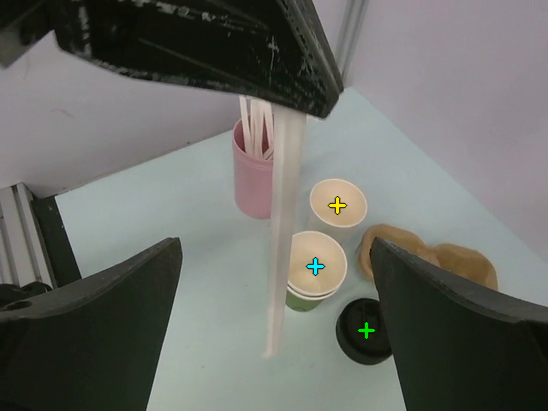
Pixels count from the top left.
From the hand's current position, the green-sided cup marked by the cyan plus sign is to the right.
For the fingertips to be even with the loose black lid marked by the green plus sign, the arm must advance 8.1 cm.
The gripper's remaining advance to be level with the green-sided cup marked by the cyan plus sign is 16.8 cm.
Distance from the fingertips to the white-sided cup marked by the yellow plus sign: 43.0 cm.
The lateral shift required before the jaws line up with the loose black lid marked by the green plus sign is 12.6 cm to the right.
